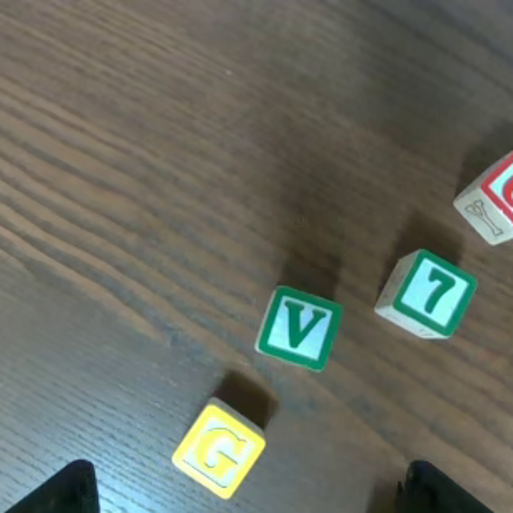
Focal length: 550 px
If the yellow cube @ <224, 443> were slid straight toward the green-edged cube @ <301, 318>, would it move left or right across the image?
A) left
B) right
B)
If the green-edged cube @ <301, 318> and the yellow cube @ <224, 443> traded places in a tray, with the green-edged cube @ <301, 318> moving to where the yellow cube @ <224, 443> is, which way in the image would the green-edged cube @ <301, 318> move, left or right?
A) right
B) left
B)
